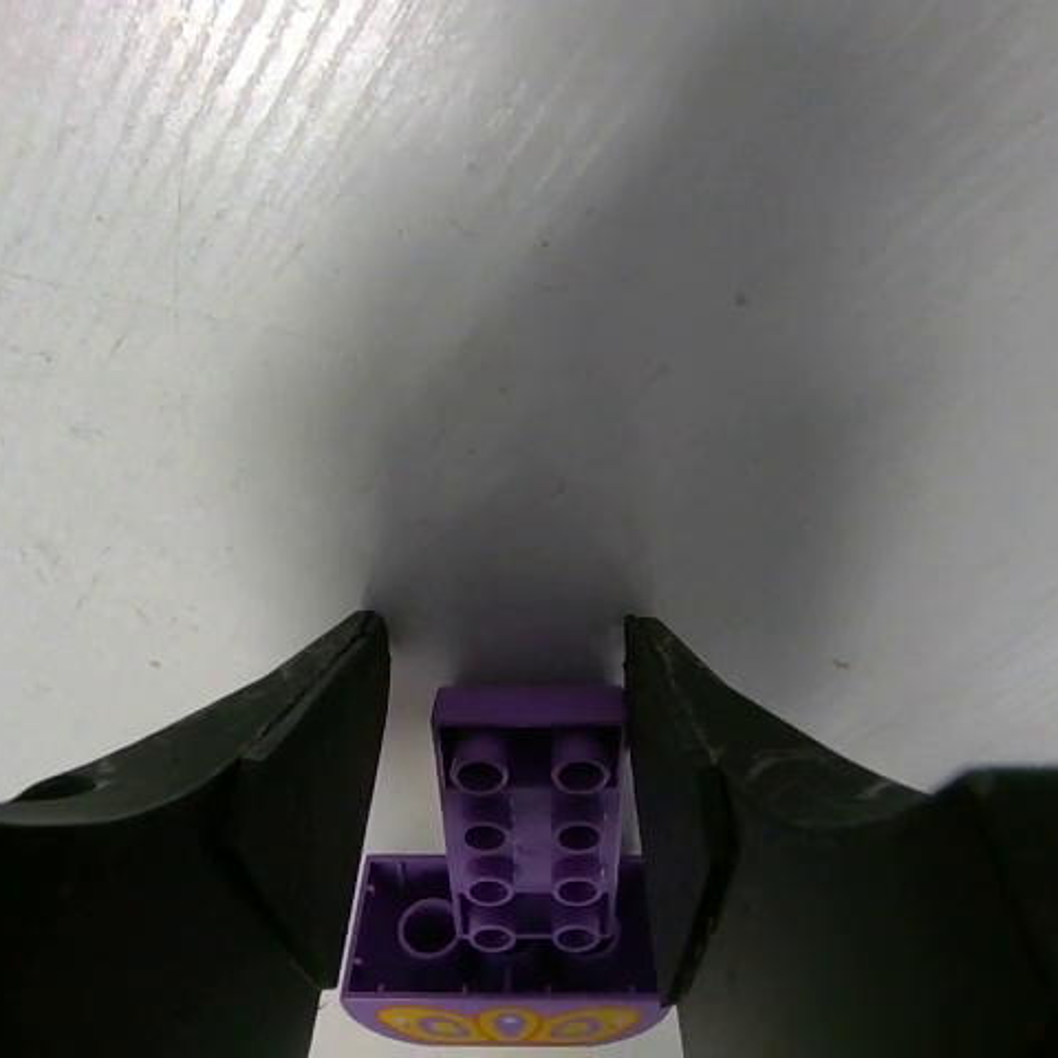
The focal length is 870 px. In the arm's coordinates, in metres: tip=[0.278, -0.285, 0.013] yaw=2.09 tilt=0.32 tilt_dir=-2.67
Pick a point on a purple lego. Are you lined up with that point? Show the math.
Purple lego: at (510, 937)
Spot straight below the gripper: (503, 634)
Error right in the picture ≈ 0.000 m
Error up in the picture ≈ -0.054 m
Picture right, in the arm's axes = (cos(yaw), sin(yaw)) = (cos(2.09), sin(2.09)) = (-0.496, 0.868)
Picture up, in the arm's axes = (-sin(yaw), cos(yaw)) = (-0.868, -0.496)
Move = error right * picture right + error up * picture up = 0.000 * (-0.496, 0.868) + (-0.054) * (-0.868, -0.496) = (0.047, 0.027) m
Target = tip + move = (0.278, -0.285) + (0.047, 0.027) = (0.325, -0.258) m
Length of the move = sqrt(0.047^2 + 0.027^2) = 0.054 m
Lined up (within 0.02 m)? 0.054 >= 0.02, so no
